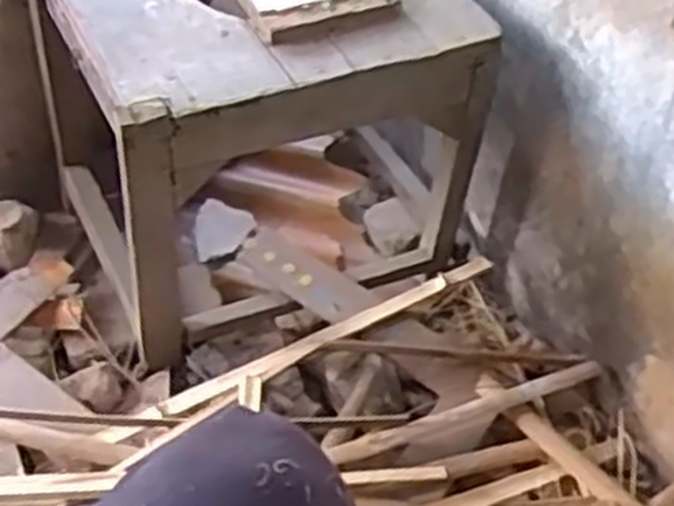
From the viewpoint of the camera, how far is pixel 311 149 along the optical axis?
4.716 ft

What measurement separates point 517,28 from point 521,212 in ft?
0.802

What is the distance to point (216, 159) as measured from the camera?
100.2 cm

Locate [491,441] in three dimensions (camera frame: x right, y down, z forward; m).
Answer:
(0.182, 0.220, 1.171)

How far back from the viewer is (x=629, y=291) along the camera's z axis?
3.658ft

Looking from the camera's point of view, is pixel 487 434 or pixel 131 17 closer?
pixel 131 17

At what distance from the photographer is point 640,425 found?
117.6cm

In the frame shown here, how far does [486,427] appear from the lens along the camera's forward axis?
1.158 metres

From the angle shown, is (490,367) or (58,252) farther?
(58,252)

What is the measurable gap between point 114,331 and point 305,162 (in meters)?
0.398

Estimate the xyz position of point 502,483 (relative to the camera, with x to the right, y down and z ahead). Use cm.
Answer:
(18.5, 25.6, 111.5)

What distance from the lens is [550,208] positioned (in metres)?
1.174

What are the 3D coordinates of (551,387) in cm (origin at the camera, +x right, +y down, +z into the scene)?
(25.4, 15.8, 117.1)

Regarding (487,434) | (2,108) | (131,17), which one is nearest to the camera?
(131,17)

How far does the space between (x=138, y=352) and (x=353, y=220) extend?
0.385 metres

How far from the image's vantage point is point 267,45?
3.331 feet

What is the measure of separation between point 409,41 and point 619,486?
545 millimetres

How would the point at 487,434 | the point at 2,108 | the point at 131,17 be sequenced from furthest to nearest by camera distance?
the point at 2,108, the point at 487,434, the point at 131,17

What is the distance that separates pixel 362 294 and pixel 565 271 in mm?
259

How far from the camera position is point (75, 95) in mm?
1290

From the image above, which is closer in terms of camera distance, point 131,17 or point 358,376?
point 131,17

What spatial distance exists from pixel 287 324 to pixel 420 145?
1.139 ft

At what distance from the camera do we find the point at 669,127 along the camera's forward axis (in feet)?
3.114
